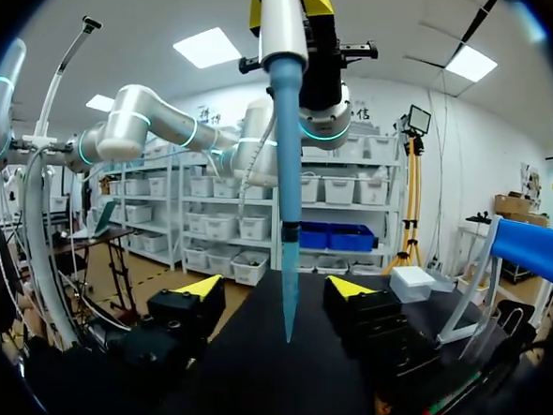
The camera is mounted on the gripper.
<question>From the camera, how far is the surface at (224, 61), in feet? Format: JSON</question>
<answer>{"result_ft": 6.0}</answer>
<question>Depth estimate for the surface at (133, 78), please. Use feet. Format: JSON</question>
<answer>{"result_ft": 5.9}</answer>
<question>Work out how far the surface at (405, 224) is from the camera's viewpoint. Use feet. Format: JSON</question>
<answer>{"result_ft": 4.8}</answer>
